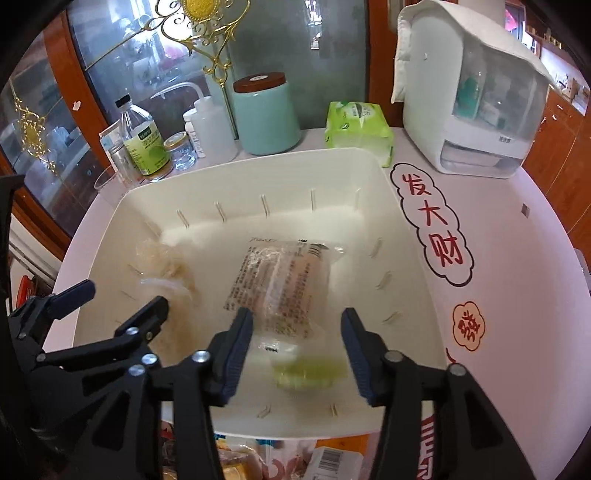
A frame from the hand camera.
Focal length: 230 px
Distance of the printed packet at (281, 284) from the lens? I need it in centimetres. Return JSON.

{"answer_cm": 18.7}

Checking: how far is point (429, 242) from my camera right now? I need it in centimetres. Return JSON.

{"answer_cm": 24.5}

Is the bin at (407, 236) farther from the camera than the blurred green packet at (310, 371)? Return JSON.

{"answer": false}

distance from camera to point (240, 253)? I need it in centimetres. Return JSON.

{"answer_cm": 26.4}

For point (366, 258) and point (248, 390), how much farther from the camera is the first? I need it in centimetres. Return JSON.

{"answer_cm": 6.0}

